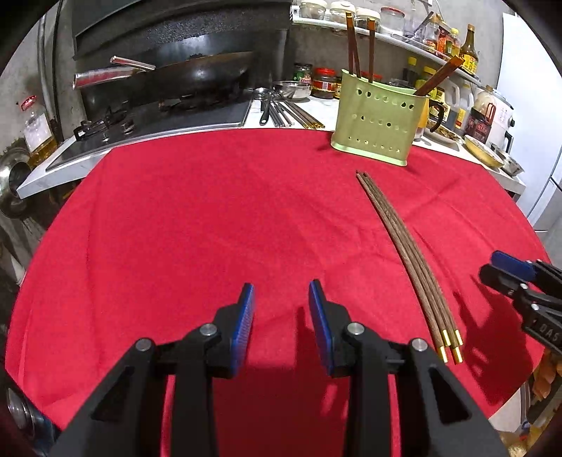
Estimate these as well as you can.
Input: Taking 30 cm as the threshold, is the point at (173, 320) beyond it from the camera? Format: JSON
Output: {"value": false}
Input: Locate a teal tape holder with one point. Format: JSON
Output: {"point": null}
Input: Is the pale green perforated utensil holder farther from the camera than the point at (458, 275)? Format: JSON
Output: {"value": true}
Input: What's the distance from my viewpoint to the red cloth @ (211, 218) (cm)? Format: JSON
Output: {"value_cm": 21.5}
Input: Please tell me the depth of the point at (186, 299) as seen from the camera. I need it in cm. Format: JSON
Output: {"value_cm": 15.6}
